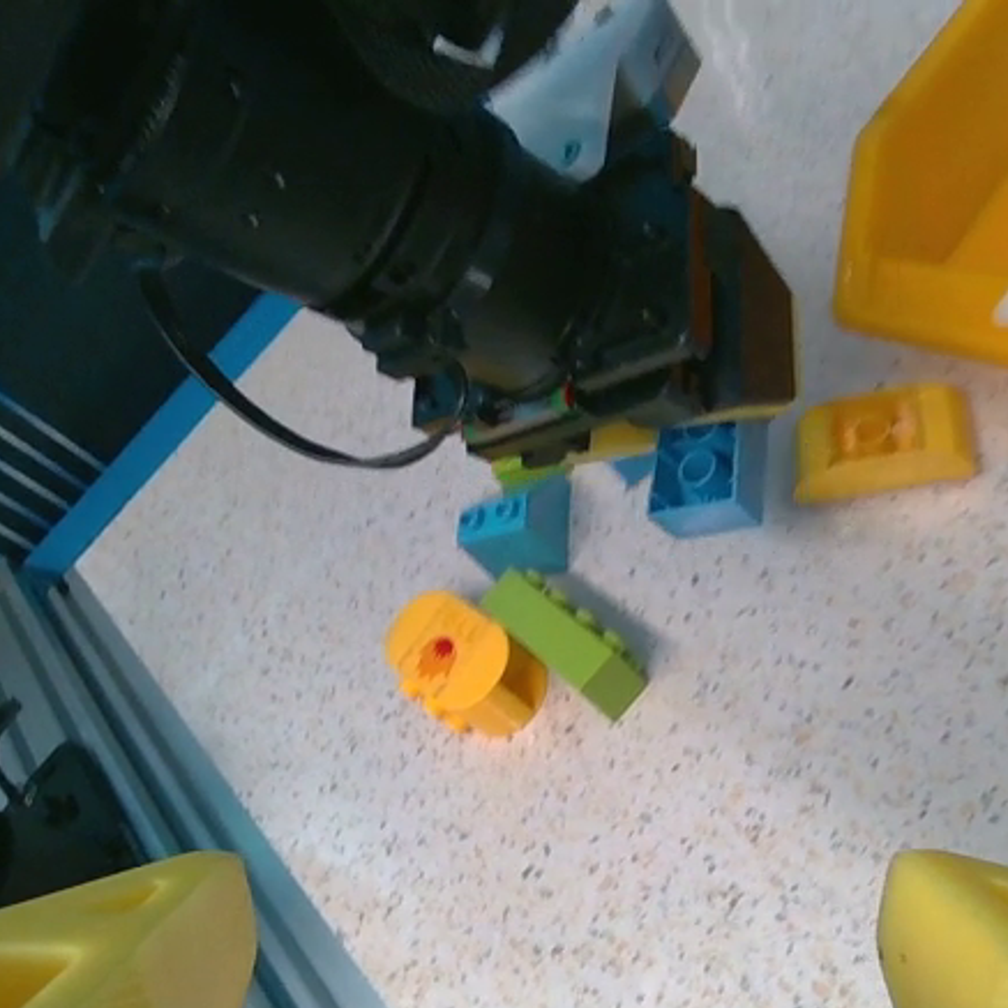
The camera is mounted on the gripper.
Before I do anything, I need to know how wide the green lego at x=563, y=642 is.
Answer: about 25 mm
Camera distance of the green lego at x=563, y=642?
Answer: about 323 mm
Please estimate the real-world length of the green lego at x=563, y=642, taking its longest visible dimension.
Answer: about 70 mm
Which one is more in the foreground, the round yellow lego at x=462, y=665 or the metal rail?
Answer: the round yellow lego
